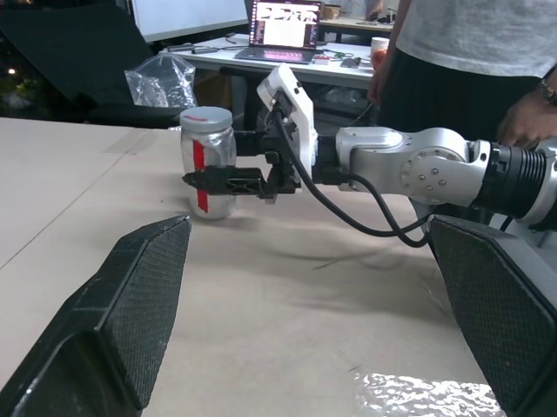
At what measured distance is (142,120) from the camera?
0.831 m

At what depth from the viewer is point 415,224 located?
32.7 cm

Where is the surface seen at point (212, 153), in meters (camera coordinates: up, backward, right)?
(0.054, -0.335, -0.066)

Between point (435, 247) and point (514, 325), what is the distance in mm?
36

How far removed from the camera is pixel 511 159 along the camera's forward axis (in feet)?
0.866

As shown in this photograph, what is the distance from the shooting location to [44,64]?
0.886 m

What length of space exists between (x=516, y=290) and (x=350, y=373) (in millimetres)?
190

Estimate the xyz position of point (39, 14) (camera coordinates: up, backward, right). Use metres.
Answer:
(0.521, -0.905, -0.643)

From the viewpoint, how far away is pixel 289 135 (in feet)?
0.958

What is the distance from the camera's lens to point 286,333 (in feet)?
0.831

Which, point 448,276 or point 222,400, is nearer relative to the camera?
point 448,276

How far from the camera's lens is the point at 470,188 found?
10.76 inches

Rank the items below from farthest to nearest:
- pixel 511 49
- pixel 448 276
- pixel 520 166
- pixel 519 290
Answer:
pixel 511 49 > pixel 520 166 > pixel 448 276 > pixel 519 290

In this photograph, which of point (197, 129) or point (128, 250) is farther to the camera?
point (197, 129)

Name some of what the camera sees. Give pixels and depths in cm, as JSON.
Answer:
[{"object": "person", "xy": [470, 51], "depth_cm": 71.0}]

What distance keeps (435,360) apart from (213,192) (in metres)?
0.233

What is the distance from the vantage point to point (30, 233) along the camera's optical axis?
1.098ft

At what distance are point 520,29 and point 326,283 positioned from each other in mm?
703
